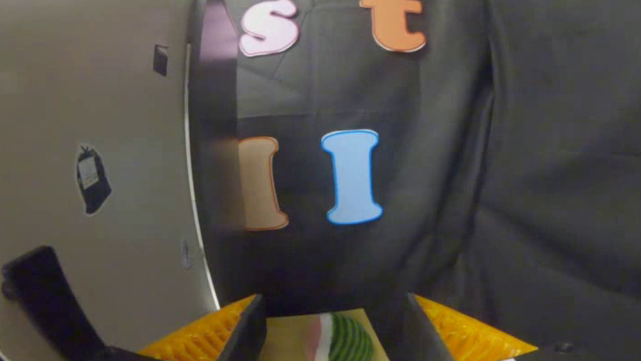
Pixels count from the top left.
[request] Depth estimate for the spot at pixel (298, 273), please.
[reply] It's roughly 84.5 centimetres from the lens.
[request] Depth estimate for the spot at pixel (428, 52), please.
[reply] It's roughly 66.6 centimetres from the lens.
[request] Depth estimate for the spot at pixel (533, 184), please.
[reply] It's roughly 55.3 centimetres from the lens.
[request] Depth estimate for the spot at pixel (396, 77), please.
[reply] It's roughly 69.5 centimetres from the lens.
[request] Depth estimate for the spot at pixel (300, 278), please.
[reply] It's roughly 84.7 centimetres from the lens.
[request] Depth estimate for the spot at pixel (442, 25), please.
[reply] It's roughly 63.6 centimetres from the lens.
